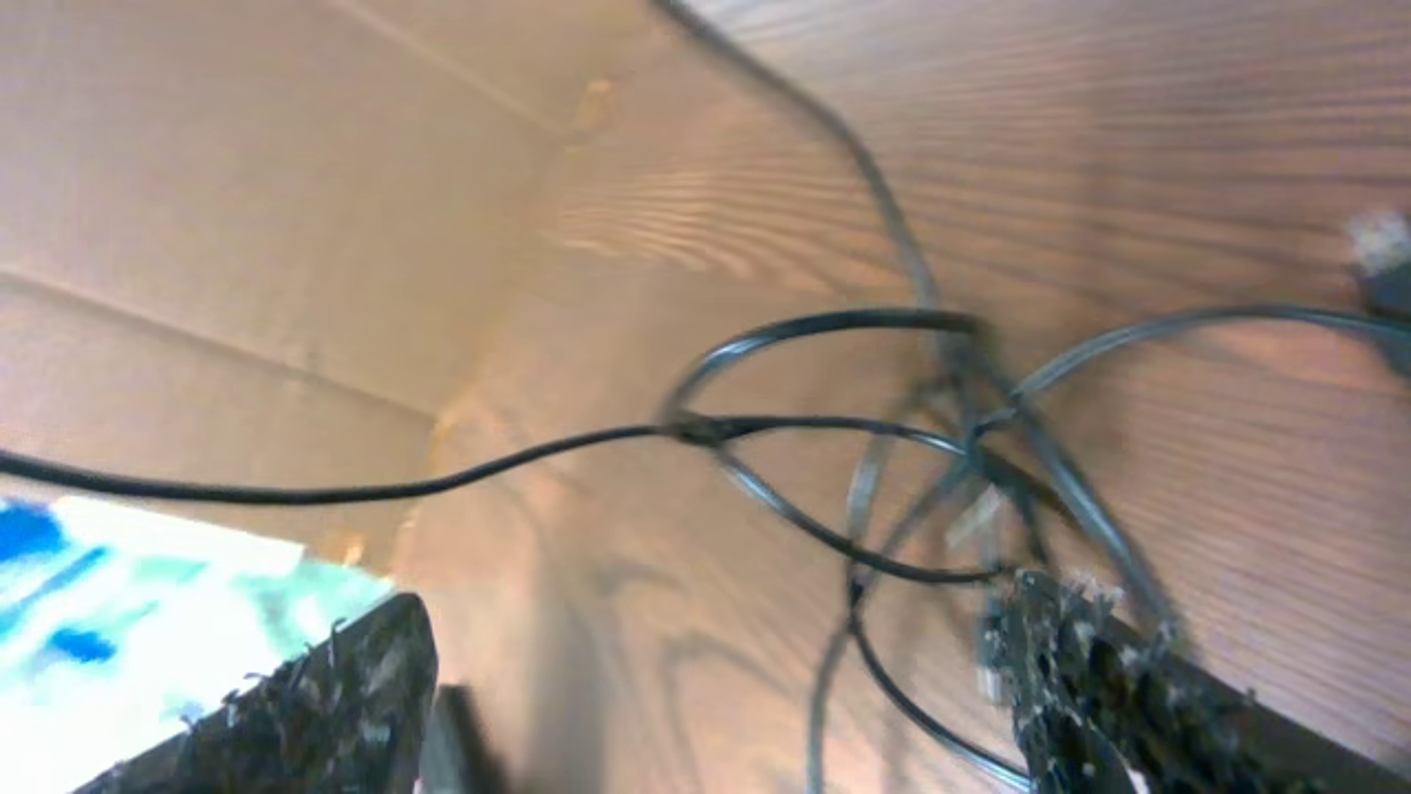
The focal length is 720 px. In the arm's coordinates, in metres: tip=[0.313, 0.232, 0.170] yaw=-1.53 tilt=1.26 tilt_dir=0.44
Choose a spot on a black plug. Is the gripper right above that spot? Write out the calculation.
Black plug: pixel (1379, 230)
Where the gripper would land: (1230, 786)
Gap right in the picture ≈ 0.091 m
Gap up in the picture ≈ 0.127 m
Picture right, in the arm's axes = (cos(yaw), sin(yaw)) = (cos(-1.53), sin(-1.53)) = (0.041, -0.999)
Picture up, in the arm's axes = (-sin(yaw), cos(yaw)) = (0.999, 0.041)
Move = gap right × picture right + gap up × picture up = 0.091 × (0.041, -0.999) + 0.127 × (0.999, 0.041) = (0.131, -0.086) m
Target = tip + move = (0.313, 0.232) + (0.131, -0.086) = (0.444, 0.146) m
Length of the move = √(0.131² + (-0.086)²) = 0.157 m
Lined up (within 0.02 m)? 0.157 ≥ 0.02, so no
